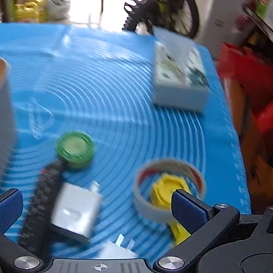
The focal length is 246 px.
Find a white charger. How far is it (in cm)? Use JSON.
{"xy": [74, 211], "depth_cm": 23.7}
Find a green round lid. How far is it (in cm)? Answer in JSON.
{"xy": [75, 149], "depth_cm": 30.1}
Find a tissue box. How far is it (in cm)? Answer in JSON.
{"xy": [181, 76], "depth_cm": 36.0}
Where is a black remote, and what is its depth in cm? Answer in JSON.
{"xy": [42, 207], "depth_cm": 22.7}
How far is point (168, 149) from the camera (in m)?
0.331
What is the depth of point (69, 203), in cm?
24.4
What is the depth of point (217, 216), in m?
0.081
